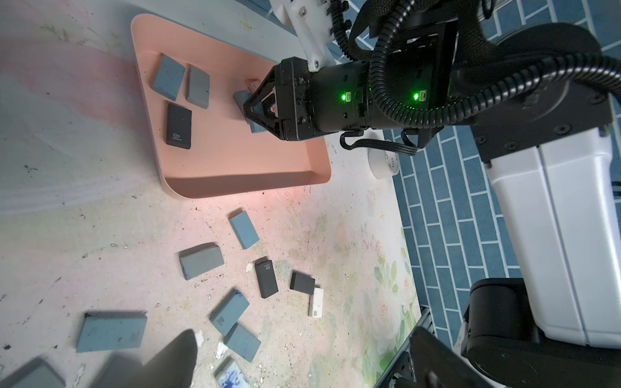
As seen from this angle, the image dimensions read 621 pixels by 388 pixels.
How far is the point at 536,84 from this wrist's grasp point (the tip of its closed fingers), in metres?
0.157

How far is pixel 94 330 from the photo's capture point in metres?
0.186

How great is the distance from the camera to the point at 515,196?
14.6 centimetres

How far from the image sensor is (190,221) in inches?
10.18

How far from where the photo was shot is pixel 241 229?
0.294 meters

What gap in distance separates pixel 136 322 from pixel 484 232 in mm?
777

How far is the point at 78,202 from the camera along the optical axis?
0.644ft

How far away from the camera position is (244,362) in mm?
278

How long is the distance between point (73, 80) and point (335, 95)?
0.816 ft

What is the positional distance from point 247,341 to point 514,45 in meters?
0.344

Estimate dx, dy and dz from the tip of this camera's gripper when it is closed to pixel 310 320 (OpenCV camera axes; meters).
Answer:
(0.011, 0.125, 0.268)

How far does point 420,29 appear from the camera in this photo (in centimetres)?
13.2

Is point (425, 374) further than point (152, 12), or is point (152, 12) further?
point (152, 12)

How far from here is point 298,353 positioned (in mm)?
337

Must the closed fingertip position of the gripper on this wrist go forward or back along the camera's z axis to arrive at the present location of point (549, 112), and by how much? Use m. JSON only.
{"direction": "forward", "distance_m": 0.021}

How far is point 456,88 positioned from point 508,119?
3.3cm

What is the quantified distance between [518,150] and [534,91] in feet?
0.118

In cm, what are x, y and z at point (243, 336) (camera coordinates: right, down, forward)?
(-7.5, 15.1, 27.2)

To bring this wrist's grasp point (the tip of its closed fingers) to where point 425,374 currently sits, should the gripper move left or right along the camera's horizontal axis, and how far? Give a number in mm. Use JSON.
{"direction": "right", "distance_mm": 46}

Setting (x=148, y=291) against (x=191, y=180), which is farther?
(x=191, y=180)

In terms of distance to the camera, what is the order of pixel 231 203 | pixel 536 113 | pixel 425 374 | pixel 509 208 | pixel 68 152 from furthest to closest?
pixel 231 203
pixel 68 152
pixel 509 208
pixel 536 113
pixel 425 374

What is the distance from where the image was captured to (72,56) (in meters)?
0.209

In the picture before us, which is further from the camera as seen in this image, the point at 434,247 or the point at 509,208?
the point at 434,247

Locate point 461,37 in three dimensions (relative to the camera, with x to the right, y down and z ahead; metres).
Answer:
(0.089, -0.090, 0.122)

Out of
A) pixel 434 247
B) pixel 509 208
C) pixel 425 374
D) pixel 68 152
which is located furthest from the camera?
pixel 434 247

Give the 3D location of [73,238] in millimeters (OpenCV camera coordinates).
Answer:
(-202, 24, 191)

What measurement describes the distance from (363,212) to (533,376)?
370 millimetres
